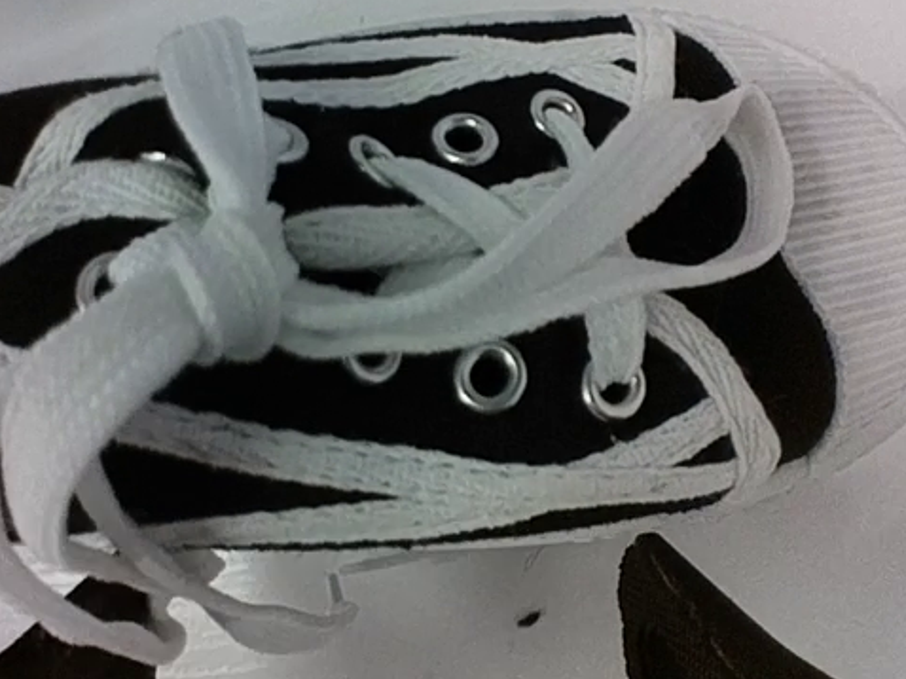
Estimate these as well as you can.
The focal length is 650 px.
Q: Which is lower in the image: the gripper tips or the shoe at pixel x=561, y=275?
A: the gripper tips
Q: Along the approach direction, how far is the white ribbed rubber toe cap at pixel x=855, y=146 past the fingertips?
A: 3 centimeters
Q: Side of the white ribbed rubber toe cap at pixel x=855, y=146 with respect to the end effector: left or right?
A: right
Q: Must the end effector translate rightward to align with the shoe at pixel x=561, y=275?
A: yes
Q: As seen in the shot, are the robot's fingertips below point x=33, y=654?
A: no
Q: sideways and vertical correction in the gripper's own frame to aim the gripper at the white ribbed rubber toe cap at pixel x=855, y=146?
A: right: 8 centimeters, up: 6 centimeters
